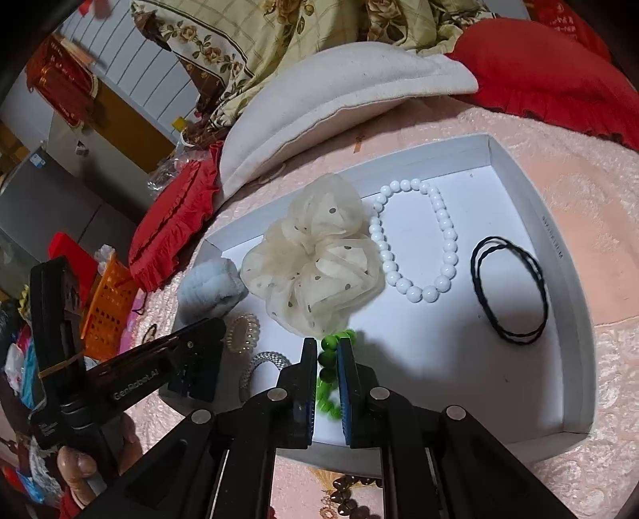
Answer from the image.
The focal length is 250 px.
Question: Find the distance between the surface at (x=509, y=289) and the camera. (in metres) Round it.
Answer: 0.11 metres.

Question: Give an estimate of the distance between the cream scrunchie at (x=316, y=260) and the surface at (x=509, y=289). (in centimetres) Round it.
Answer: 13 centimetres.

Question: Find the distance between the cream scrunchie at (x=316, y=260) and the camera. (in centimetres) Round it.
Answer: 16 centimetres.

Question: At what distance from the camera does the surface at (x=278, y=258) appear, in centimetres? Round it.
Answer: 19 centimetres.

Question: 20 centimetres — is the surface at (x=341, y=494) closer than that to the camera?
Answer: Yes.

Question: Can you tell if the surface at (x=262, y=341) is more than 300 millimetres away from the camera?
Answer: No.

